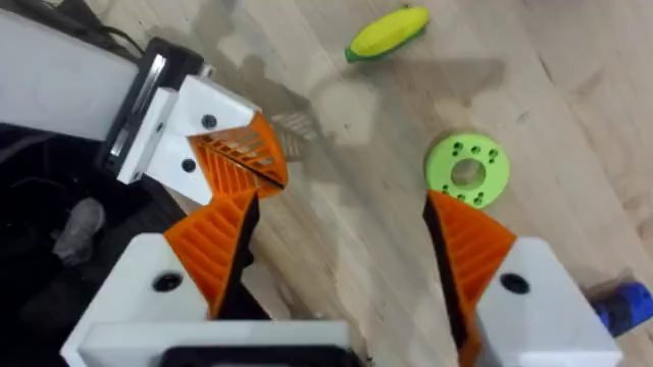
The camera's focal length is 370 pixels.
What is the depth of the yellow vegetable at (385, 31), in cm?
37.0
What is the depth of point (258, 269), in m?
0.51
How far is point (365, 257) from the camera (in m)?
0.48
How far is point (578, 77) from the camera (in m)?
0.39
